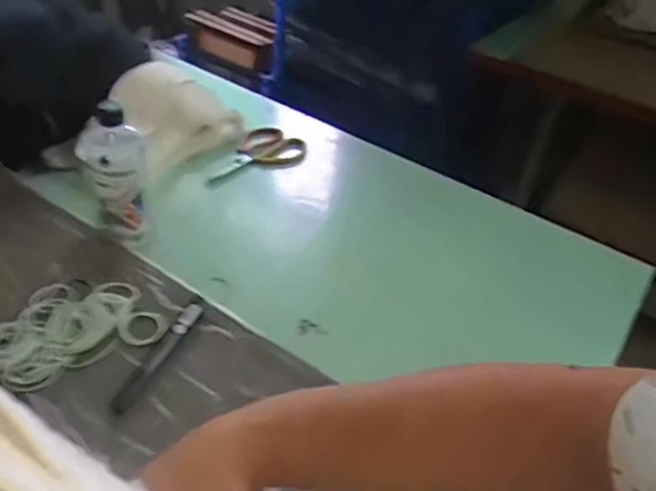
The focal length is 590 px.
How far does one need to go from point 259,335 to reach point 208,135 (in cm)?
44.5

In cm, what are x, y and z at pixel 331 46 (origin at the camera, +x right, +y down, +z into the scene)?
(1.1, -56.9, 168.6)

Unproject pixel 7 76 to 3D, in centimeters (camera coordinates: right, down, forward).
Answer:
(-43.5, -23.0, 80.2)

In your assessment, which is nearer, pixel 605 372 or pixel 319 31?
pixel 605 372

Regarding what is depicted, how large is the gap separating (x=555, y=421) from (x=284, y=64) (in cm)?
170.4

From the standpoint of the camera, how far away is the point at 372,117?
1.753m

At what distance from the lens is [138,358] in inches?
22.60

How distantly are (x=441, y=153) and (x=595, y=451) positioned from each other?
1423 millimetres

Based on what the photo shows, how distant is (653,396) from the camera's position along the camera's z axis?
11.44 inches

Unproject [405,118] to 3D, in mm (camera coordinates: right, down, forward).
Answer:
(219, -356, 1660)

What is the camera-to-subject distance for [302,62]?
1814 millimetres

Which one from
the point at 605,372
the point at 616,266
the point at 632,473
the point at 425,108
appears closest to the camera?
the point at 632,473

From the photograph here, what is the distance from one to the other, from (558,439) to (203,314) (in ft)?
1.272

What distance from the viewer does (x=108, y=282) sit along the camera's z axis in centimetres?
64.9

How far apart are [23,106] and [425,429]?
0.748 meters

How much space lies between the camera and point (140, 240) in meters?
0.749

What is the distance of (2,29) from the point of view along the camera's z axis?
78.7 cm

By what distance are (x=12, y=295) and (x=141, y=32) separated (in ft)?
6.988

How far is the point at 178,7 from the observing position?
2.435m

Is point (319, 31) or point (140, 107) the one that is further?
point (319, 31)

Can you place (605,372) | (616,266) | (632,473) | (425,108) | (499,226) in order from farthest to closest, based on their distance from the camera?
(425,108) > (499,226) > (616,266) > (605,372) > (632,473)

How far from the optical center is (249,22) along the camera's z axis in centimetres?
201.9

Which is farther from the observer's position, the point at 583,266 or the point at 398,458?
the point at 583,266
